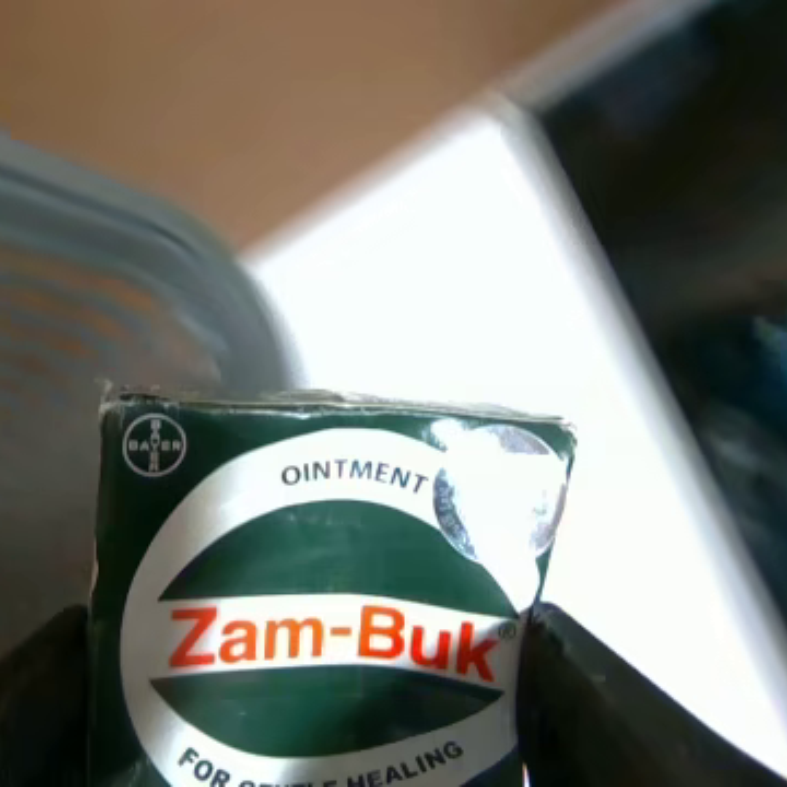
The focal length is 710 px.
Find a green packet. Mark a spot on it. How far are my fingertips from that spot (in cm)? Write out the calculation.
Where the fingertips would meet: pixel (289, 646), depth ≈ 9.5 cm
Green packet: pixel (326, 525), depth ≈ 8.4 cm
Ahead = object depth - fingertip depth = 8.4 - 9.5 = -1.1 cm
Right of the fingertips ≈ 0.5 cm
Down from the fingertips ≈ -1.8 cm
Distance = √(ahead² + right² + down²) = √((-1.1)² + 0.5² + (-1.8)²) = 2.2 cm
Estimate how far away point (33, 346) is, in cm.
34.1
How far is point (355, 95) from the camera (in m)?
0.53
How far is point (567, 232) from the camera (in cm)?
56.1
